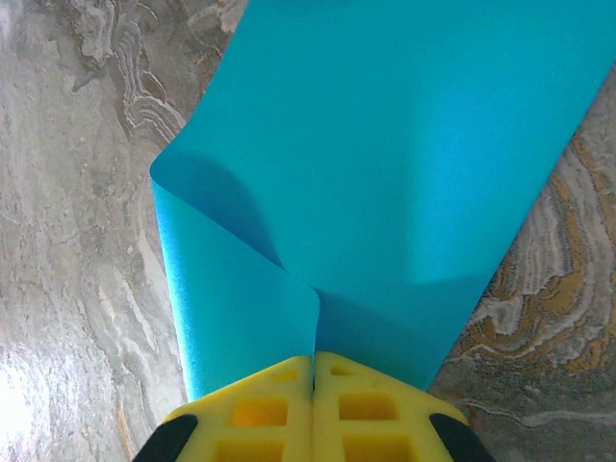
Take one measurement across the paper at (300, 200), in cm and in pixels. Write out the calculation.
Actual size ≈ 10.7 cm
Edges: (155, 200), (534, 200)
Apparent size = 534 − 155 = 379 px
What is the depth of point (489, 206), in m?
0.08
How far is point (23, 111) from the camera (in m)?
0.16
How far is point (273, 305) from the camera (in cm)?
10.0
